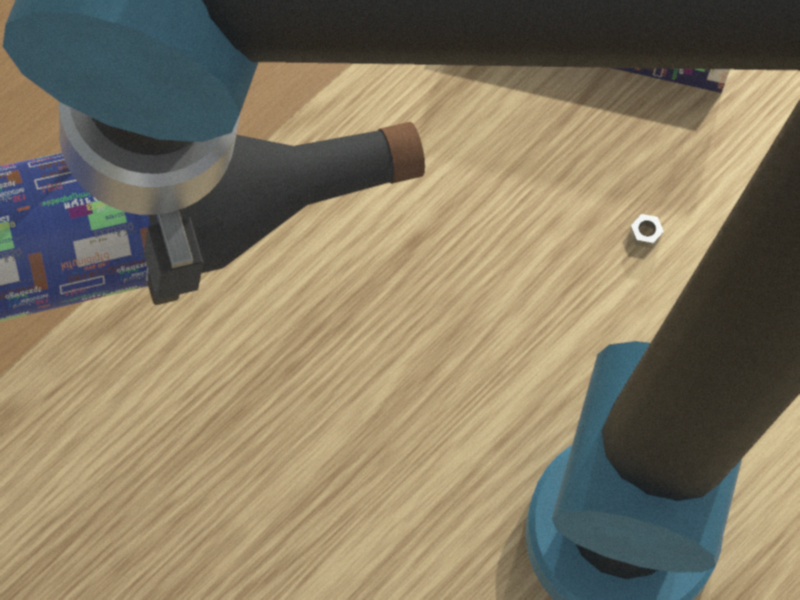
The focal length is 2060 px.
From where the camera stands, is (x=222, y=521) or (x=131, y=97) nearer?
(x=131, y=97)

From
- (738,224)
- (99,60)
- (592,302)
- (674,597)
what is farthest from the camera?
(592,302)

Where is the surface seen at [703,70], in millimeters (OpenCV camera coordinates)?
(212, -160, 1435)

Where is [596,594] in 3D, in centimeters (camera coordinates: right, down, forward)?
(12.4, 18.5, 129.5)

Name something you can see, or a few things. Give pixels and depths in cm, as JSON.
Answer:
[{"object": "bottle", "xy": [246, 205], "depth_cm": 103.7}]

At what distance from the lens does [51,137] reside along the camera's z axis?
2.416 meters

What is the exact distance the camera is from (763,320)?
2.817 feet

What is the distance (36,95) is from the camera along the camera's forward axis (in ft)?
7.988

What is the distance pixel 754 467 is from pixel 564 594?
16.4 cm

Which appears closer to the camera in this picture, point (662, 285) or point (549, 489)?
point (549, 489)

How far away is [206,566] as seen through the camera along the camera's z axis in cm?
133.5

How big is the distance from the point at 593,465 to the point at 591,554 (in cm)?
15.9

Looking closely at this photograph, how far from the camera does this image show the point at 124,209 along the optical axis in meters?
0.940

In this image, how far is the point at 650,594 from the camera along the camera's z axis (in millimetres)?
1296

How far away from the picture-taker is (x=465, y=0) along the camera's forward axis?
0.694 meters

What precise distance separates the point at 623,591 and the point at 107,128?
0.546 meters

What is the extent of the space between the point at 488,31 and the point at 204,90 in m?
0.126

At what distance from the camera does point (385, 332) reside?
139.3cm
